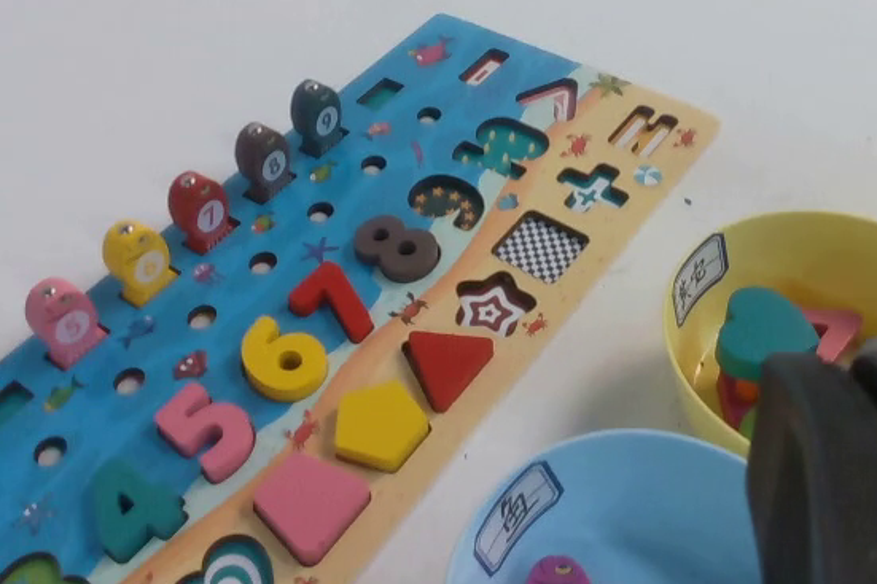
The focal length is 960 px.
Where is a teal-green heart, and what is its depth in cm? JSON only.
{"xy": [766, 323], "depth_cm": 35.5}
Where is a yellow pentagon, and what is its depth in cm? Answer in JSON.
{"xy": [381, 422], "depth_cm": 36.1}
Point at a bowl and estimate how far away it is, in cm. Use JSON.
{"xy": [826, 260], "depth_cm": 38.1}
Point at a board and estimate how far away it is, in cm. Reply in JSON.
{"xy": [140, 454], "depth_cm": 37.7}
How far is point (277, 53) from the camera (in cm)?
58.0
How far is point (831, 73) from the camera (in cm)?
52.0
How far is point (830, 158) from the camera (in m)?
0.473
